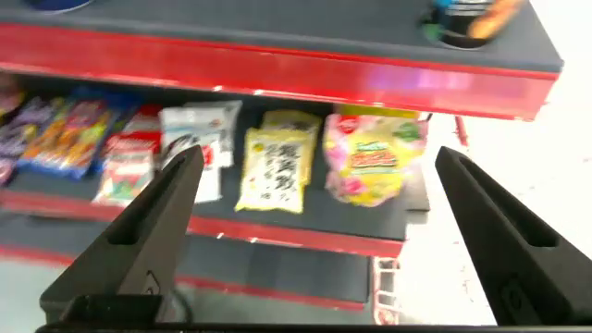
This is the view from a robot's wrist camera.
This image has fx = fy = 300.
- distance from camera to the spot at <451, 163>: 113 millimetres
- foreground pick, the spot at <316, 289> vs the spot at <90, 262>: the spot at <90, 262>
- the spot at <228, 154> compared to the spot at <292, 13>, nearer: the spot at <292, 13>
